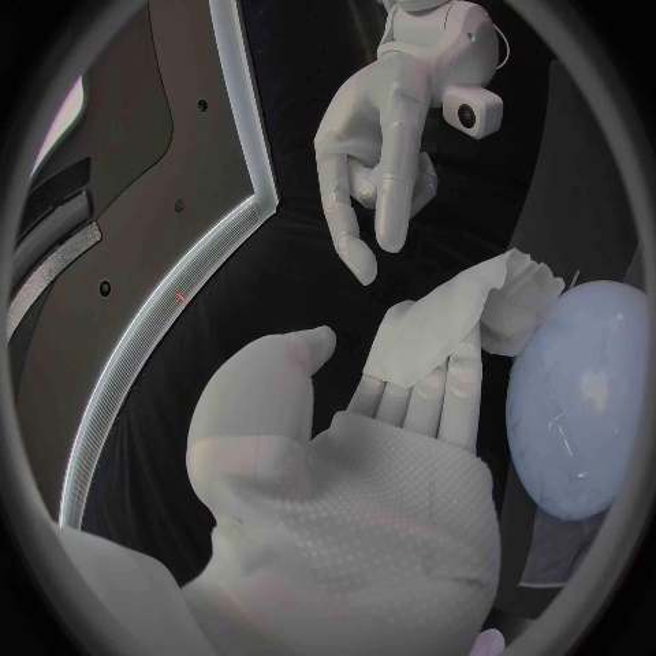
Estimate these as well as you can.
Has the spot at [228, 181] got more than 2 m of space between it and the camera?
nope
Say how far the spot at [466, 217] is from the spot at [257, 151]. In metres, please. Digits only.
1.390
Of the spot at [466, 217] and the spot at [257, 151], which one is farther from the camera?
spot at [257, 151]
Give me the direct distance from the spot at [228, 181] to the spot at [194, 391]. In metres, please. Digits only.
1.101
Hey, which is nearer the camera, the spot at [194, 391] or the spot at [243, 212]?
spot at [194, 391]
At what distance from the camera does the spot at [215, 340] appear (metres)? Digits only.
0.872
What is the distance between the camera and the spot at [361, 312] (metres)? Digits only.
0.786
